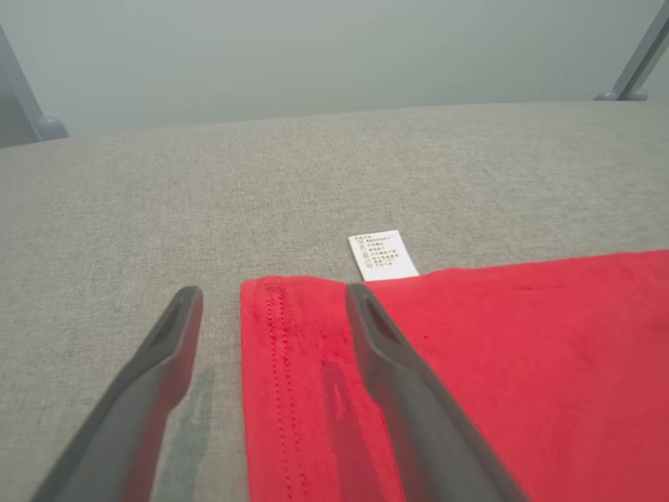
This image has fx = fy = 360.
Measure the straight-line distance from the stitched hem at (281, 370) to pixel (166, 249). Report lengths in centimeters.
approximately 9.0 centimeters

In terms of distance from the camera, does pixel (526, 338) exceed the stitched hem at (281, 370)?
yes

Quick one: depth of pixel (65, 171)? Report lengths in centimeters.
approximately 22.3 centimeters

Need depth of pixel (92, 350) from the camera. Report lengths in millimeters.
approximately 138 millimeters

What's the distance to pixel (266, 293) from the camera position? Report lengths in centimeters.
approximately 15.3 centimeters

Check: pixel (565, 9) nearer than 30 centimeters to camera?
no

